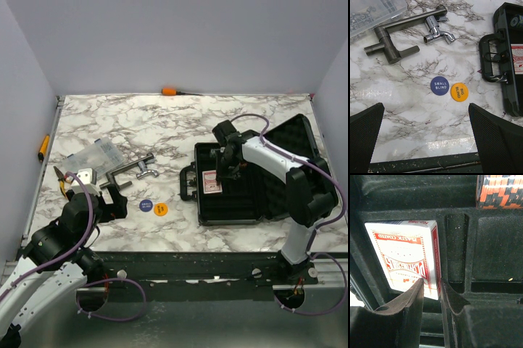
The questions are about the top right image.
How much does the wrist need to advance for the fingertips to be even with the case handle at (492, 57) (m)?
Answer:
0.248 metres
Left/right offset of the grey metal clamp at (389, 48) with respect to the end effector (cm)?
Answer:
left by 8.6 centimetres
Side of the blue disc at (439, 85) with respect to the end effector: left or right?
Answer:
right
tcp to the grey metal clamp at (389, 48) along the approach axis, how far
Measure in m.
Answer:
0.179 metres
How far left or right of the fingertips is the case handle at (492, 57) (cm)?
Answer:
right by 18.2 centimetres
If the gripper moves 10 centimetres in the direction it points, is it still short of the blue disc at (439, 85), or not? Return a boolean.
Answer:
true
